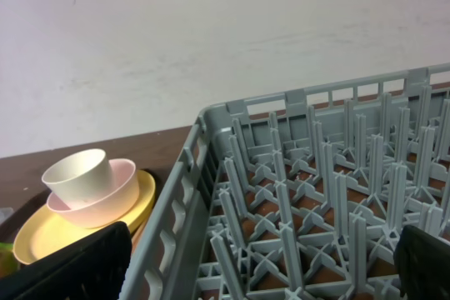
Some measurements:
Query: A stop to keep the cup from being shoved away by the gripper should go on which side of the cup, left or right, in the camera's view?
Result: left
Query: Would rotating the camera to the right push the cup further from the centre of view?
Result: yes
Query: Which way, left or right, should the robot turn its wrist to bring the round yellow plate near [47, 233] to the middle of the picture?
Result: left
